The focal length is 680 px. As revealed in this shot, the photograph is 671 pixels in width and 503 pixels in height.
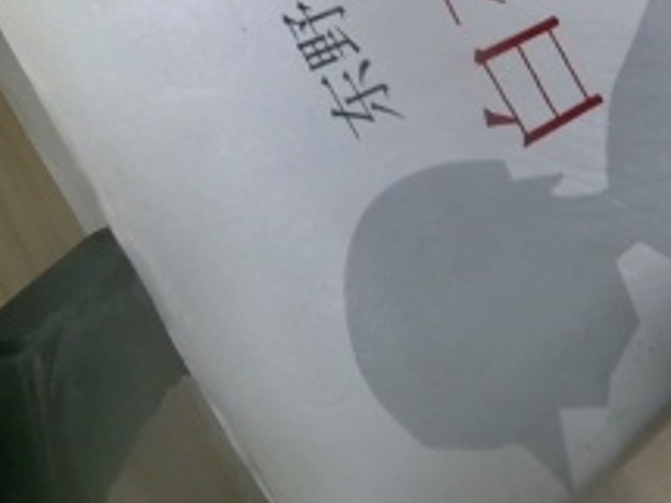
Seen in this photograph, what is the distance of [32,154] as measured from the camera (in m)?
0.15

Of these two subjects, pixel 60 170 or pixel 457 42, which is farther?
pixel 60 170

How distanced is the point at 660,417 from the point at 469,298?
29mm

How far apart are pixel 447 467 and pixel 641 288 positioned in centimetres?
3.3

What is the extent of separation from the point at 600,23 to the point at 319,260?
0.05 m

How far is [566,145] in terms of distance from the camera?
3.30 inches

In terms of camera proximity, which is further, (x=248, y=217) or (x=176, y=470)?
(x=176, y=470)

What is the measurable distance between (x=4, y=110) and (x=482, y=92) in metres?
0.11

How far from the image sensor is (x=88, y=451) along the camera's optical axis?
0.07 metres

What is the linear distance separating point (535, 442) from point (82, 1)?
69 millimetres

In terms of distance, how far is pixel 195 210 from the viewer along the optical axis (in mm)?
73

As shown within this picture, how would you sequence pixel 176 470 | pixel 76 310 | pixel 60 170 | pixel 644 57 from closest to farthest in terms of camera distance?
pixel 76 310, pixel 644 57, pixel 176 470, pixel 60 170

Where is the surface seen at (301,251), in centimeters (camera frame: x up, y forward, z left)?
(0.0, 7.5, 0.3)

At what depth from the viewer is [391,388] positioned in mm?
74

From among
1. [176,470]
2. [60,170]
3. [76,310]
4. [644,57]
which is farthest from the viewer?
[60,170]

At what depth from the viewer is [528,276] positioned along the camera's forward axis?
0.08 meters

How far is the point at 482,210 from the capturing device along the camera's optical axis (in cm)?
8.0

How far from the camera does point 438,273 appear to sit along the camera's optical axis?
7.7 centimetres

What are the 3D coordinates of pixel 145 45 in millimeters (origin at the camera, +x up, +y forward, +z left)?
(22, 74, 20)

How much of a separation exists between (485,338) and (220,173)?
3.5 centimetres

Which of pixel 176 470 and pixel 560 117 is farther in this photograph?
pixel 176 470

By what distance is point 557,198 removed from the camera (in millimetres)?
82

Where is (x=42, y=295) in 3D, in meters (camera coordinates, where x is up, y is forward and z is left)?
(-0.004, 0.072, 0.029)
